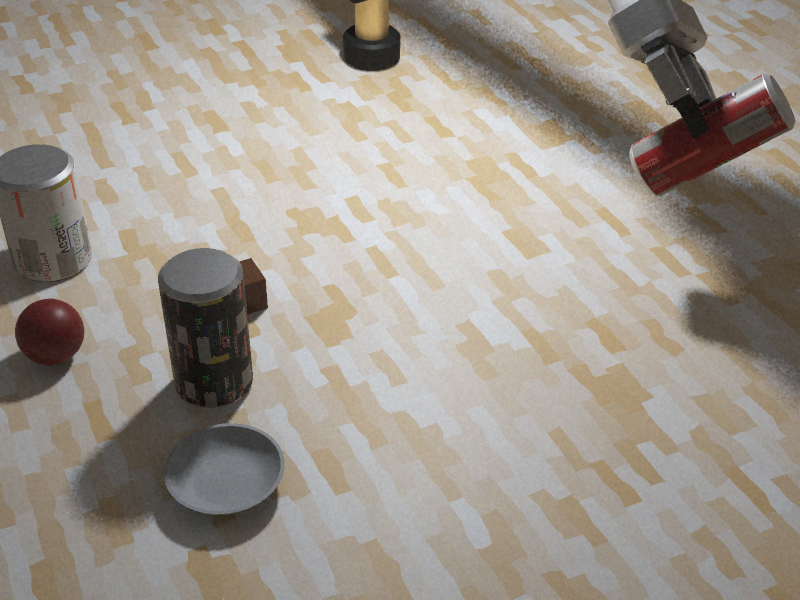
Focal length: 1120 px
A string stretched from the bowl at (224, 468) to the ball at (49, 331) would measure 7.7in.
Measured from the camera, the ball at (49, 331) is 36.6in away.
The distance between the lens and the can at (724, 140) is 37.3in.
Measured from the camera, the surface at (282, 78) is 53.4in away.
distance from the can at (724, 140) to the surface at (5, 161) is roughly 24.9in
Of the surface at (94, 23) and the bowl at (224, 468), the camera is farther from the surface at (94, 23).
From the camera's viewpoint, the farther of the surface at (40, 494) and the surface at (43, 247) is the surface at (43, 247).
